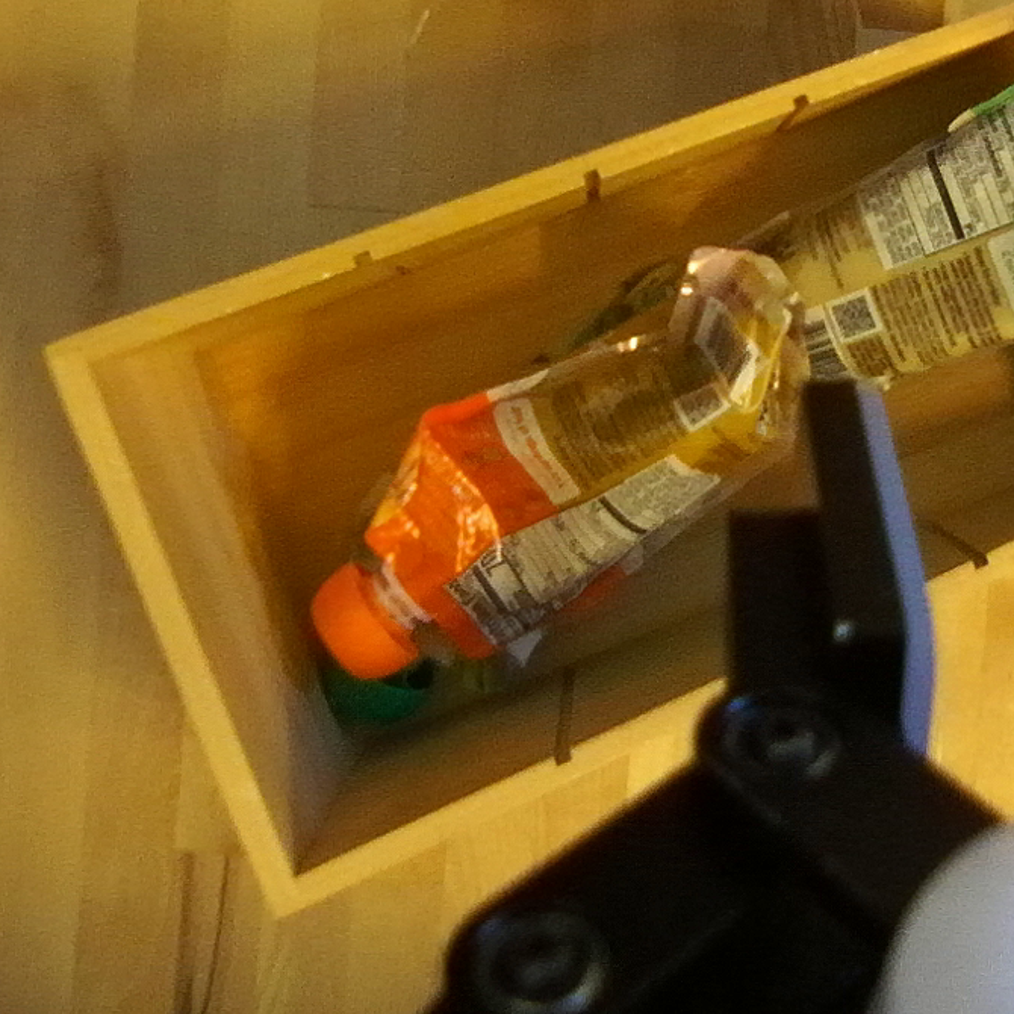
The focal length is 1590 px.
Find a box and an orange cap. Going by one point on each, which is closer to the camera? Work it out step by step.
Box: pixel (245, 392), depth ≈ 48.5 cm
Orange cap: pixel (367, 642), depth ≈ 42.8 cm
Comparison: 42.8 < 48.5
Answer: orange cap
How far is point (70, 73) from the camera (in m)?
0.494
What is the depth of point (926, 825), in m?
0.097
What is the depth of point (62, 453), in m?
0.496
